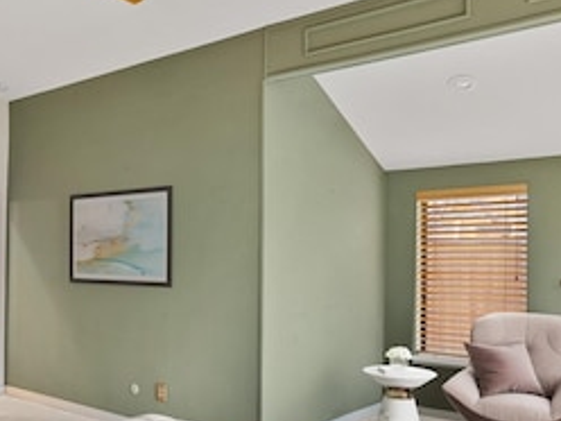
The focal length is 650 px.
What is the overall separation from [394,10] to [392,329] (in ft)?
9.84

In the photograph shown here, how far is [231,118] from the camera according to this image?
4.75 metres

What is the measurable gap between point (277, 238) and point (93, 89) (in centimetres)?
217

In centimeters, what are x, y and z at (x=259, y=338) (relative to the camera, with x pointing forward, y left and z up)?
(448, 16, -88)

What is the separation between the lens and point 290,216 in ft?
15.9

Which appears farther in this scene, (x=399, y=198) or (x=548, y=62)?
(x=399, y=198)

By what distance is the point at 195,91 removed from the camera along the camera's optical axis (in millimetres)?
4943

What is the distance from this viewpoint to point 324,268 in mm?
5215

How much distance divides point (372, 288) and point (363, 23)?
2492 mm

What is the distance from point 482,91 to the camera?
4915mm

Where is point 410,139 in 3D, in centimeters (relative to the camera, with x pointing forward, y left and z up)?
(569, -100, 55)

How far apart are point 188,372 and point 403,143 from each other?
260 cm

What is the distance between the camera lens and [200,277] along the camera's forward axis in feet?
15.7

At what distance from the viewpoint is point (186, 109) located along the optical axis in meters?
4.97

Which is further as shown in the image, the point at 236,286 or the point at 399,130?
the point at 399,130

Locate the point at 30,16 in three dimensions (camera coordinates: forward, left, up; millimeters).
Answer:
(4789, 1884, 1451)

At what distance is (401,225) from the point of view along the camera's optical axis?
617cm

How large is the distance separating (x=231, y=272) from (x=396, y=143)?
197 centimetres

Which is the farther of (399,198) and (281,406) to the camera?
(399,198)

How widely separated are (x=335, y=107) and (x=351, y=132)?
342 mm

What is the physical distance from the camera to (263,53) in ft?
15.2
